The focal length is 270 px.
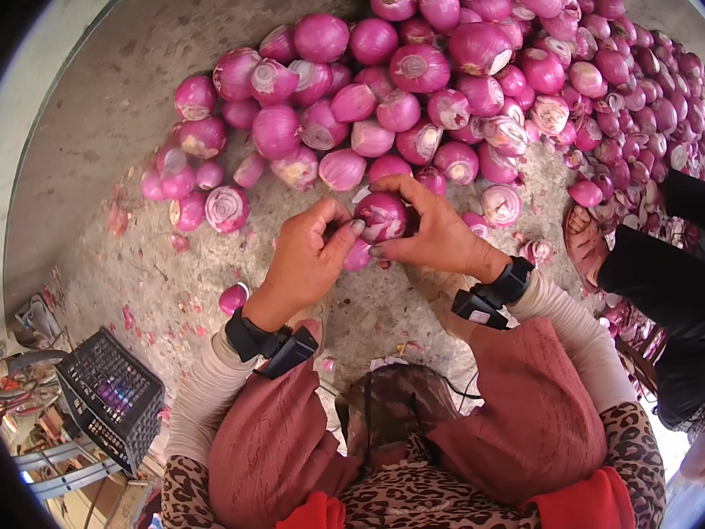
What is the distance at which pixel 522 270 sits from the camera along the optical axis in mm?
248

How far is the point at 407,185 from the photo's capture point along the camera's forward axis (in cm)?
25.9

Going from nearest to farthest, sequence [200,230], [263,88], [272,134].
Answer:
[263,88] < [272,134] < [200,230]

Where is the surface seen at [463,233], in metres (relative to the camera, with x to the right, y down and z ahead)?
(0.110, -0.031, 0.252)

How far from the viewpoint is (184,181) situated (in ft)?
1.28

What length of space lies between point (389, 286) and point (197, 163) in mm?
463

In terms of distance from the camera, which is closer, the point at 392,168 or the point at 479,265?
the point at 479,265

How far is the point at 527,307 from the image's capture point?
249 mm

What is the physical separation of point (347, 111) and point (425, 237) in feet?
0.78

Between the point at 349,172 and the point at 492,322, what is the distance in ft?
1.01

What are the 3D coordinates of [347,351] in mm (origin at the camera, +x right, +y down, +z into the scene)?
(-12, 189, 571)

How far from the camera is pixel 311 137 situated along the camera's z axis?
0.39 meters

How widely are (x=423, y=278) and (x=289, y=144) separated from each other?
12.28 inches

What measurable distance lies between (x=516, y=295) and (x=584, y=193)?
1.279 ft

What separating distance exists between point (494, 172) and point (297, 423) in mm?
461

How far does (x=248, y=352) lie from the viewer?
232mm

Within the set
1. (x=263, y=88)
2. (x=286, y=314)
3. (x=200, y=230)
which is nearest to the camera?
(x=286, y=314)

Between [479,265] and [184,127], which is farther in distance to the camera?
[184,127]

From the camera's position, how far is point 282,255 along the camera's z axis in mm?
244

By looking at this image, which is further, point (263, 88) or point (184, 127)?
point (184, 127)

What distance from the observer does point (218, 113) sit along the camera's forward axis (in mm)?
372

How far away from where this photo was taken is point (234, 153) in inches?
18.00

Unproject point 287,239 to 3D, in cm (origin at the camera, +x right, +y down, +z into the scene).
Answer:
(-6.0, -2.3, 24.1)
